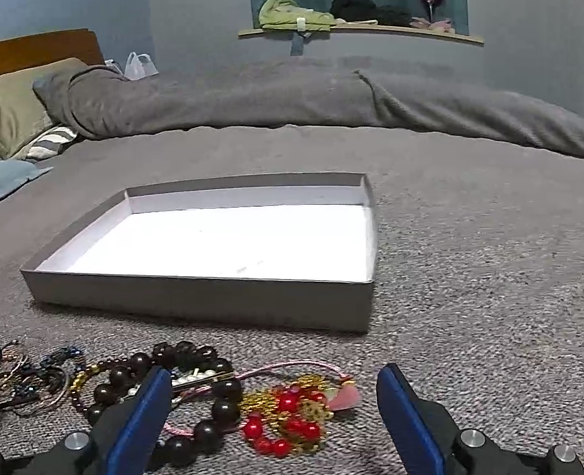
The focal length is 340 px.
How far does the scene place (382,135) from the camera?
2.091 feet

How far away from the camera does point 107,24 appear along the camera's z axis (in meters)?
1.59

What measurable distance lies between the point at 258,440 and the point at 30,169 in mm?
913

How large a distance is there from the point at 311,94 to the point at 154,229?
540 mm

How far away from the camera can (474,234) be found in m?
0.29

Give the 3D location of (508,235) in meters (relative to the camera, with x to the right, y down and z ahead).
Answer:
(0.209, -0.009, 0.285)

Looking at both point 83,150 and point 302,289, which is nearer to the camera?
point 302,289

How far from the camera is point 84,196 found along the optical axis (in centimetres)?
49.8

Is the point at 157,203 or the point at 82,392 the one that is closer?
the point at 82,392

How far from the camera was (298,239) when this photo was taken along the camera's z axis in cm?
30.3

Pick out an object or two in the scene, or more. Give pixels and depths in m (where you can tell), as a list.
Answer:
- grey bedspread (526, 365): 0.152 m
- empty shallow box (219, 302): 0.203 m
- red bead bracelet (281, 424)

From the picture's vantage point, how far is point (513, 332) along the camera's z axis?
0.570 feet

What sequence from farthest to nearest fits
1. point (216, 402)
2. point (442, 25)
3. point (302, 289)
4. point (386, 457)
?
point (442, 25) > point (302, 289) > point (216, 402) > point (386, 457)

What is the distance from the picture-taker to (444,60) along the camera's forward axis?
1892 mm

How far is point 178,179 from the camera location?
503 millimetres

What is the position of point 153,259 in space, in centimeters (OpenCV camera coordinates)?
(-12.8, 1.8, 30.0)

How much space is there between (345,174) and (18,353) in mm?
339

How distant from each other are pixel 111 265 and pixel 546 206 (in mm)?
500
